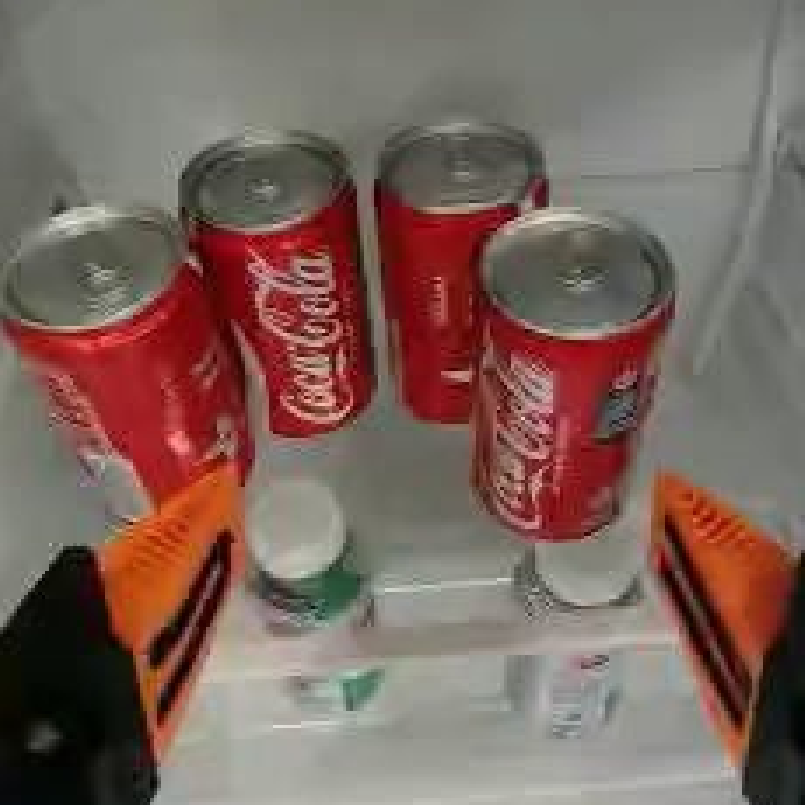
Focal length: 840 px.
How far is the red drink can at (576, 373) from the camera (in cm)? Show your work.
Actual size: about 4.9 cm
Endpoints: (479, 369), (654, 377)
Size in pixels = sqrt((654 - 479)^2 + (377 - 369)^2) = 175 px
Distance from the camera = focal length * actual size / size in pixels = 840 * 4.9 / 175 = 23.5 cm
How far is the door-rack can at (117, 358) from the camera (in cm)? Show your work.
Actual size: about 5.2 cm
Endpoints: (46, 390), (216, 315)
Size in pixels = sqrt((216 - 46)^2 + (390 - 315)^2) = 186 px
Distance from the camera = focal length * actual size / size in pixels = 840 * 5.2 / 186 = 23.5 cm
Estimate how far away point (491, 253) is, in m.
0.238
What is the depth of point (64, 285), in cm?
23.5
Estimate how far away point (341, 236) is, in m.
0.268
